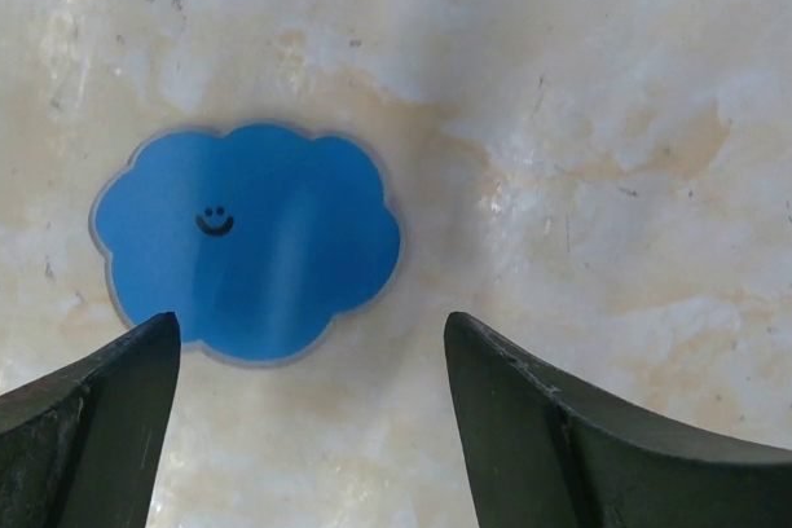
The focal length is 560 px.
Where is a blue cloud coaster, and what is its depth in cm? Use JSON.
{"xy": [250, 242], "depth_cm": 16.0}
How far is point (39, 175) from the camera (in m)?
0.160
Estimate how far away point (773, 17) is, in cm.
13.4
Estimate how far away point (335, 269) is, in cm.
16.2
